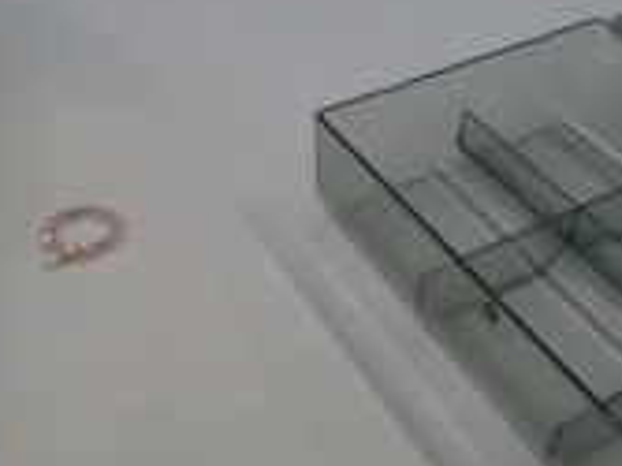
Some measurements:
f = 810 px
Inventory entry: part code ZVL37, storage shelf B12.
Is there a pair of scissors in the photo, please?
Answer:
No, there isn't.
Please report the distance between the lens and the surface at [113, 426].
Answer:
around 22.7 centimeters
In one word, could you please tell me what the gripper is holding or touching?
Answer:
Nothing
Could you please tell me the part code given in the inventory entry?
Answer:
ZVL37
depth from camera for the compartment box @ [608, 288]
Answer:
around 25.9 centimeters
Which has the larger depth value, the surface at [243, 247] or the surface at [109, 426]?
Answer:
the surface at [243, 247]
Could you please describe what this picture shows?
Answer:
A small beaded ring-shaped piece of jewellery lies on a pale surface beside a transparent, grey-tinted box with dividers.
